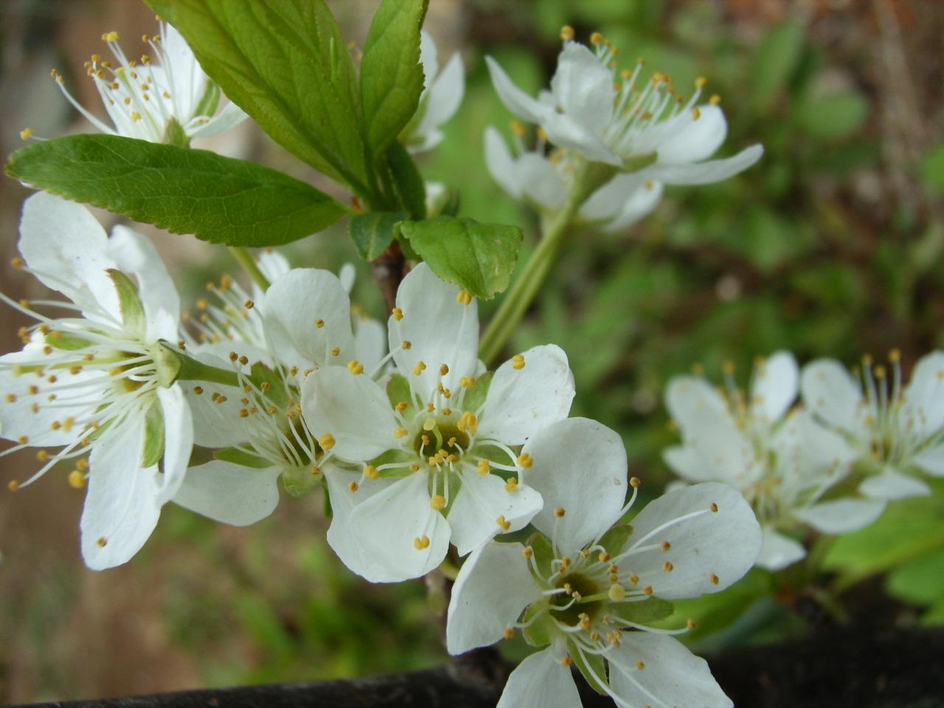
Prompt: how far away is the white flower petal located at (119, 498) from the camera in this shot
(a) 5.8 cm
(b) 3.9 cm
(c) 8.8 cm
(d) 13.2 cm
Response: c

Prompt: Depth of the small green leaflet located at (177, 189) from the viewer?
(a) 8.6 cm
(b) 4.9 cm
Response: a

Prompt: In this image, is the green stem located at (532, 275) over 20 cm away from the camera?
(a) No
(b) Yes
Response: a

Prompt: What distance is the plum blossom located at (434, 434) from the camera at?
(a) 4.5 cm
(b) 9.5 cm
Response: b

Prompt: Less than 18 cm from the camera: is that where the cluster of white flowers located at (608, 136) is?
(a) No
(b) Yes
Response: b

Prompt: how far between the white flower petal located at (119, 498) and the cluster of white flowers located at (608, 136)
(a) 5.3 cm
(b) 10.0 cm
Response: a

Prompt: Estimate the distance between the camera and the spot at pixel (40, 359).
(a) 4.8 cm
(b) 9.2 cm
Response: b

Prompt: Camera distance of the spot at pixel (574, 133)?
(a) 20.9 cm
(b) 10.0 cm
(c) 2.3 cm
(d) 4.8 cm
Response: b

